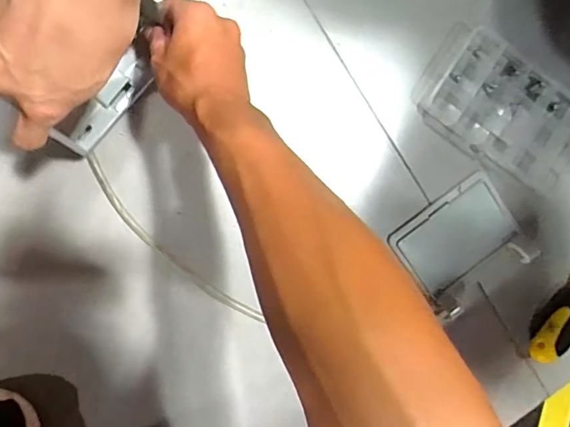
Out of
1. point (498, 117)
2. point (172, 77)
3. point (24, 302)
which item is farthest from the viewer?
point (498, 117)

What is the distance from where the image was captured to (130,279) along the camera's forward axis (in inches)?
16.65

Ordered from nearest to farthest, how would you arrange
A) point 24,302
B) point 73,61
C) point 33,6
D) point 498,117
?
point 33,6, point 73,61, point 24,302, point 498,117

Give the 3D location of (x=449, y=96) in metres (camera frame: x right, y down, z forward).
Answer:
(0.160, -0.114, 0.461)

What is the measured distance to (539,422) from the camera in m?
0.502

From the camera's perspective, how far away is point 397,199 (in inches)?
18.46

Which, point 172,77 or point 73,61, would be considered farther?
point 172,77

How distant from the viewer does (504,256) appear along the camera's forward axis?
483 mm

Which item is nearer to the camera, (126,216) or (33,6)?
(33,6)

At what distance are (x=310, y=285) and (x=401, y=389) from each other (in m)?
0.051

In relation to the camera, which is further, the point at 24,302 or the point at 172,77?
the point at 24,302

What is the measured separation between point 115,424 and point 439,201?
1.261ft

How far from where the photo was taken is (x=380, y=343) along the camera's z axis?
0.162 m

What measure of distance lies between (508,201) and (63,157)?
438 mm

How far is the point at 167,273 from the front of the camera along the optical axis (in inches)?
16.84

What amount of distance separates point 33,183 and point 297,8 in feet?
0.966

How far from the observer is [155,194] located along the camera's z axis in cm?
42.5

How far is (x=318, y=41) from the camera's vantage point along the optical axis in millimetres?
440

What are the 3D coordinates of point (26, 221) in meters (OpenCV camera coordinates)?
(-0.235, 0.007, 0.404)

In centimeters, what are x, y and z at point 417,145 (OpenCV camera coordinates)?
(13.2, -6.8, 47.1)

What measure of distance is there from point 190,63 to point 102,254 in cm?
21.4

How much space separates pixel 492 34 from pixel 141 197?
377mm

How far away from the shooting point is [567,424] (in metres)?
0.496
